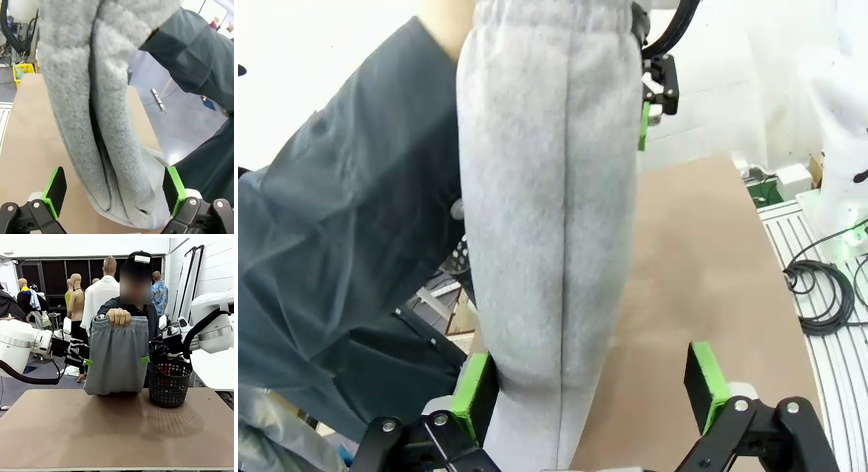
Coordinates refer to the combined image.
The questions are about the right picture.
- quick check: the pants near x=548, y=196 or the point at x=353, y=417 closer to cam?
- the pants near x=548, y=196
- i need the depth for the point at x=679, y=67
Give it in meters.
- about 1.420 meters
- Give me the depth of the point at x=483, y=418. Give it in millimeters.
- about 106 millimeters
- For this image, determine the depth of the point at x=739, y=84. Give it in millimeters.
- about 1400 millimeters
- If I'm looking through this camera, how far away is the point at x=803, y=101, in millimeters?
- about 1354 millimeters
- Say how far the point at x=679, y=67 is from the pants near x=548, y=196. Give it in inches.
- about 64.6 inches
